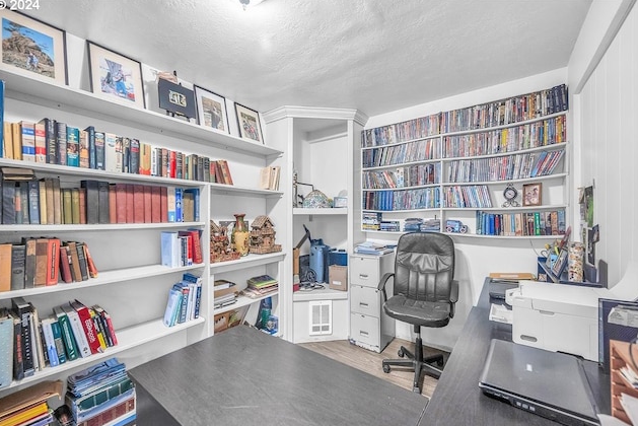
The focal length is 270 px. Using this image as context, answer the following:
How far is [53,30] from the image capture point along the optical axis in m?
1.65

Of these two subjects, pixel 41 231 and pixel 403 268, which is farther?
pixel 403 268

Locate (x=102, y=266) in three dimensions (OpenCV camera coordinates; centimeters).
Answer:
(-152, 37, 190)

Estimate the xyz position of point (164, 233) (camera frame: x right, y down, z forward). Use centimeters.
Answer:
(-120, 16, 210)

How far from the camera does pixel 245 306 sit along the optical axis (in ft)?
9.24

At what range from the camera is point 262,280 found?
287cm

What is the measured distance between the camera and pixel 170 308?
6.79ft

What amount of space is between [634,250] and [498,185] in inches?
59.4

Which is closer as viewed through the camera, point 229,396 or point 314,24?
point 229,396

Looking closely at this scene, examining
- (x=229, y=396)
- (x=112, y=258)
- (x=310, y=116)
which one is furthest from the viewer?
(x=310, y=116)

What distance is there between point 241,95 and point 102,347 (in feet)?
7.49

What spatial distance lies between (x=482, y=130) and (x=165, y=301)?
3109 millimetres

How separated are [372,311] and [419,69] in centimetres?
224

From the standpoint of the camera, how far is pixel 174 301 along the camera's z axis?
81.3 inches

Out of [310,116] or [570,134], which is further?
[310,116]

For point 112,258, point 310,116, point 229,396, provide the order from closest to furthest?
point 229,396
point 112,258
point 310,116

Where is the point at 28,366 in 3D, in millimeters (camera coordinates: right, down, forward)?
(-1502, 795, 1399)

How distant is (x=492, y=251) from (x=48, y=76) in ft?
11.7

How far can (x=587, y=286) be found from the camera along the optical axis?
4.26 ft

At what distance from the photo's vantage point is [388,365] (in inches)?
93.0

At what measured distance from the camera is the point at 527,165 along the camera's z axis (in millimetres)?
2277

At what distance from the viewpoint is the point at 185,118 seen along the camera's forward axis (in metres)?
2.29

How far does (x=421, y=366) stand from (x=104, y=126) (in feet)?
9.99
